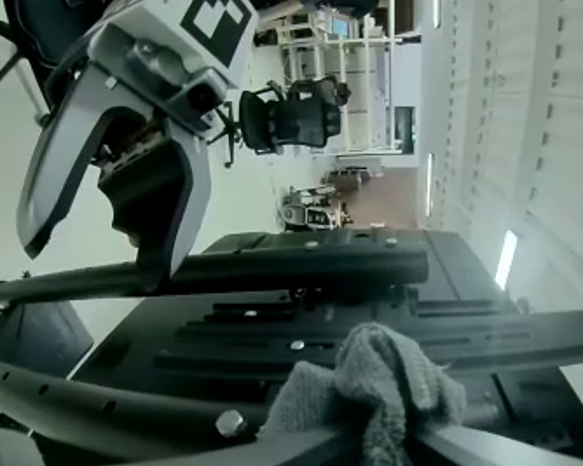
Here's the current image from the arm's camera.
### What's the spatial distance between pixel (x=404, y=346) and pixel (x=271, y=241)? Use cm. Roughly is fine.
Close to 69 cm.

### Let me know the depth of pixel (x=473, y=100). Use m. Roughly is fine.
It's about 2.84 m away.

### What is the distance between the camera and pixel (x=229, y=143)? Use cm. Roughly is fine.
It's 272 cm away.

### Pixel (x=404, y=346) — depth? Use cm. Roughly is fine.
Depth: 9 cm.

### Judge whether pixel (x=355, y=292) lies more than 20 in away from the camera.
No.

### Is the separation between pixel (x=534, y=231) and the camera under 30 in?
No.

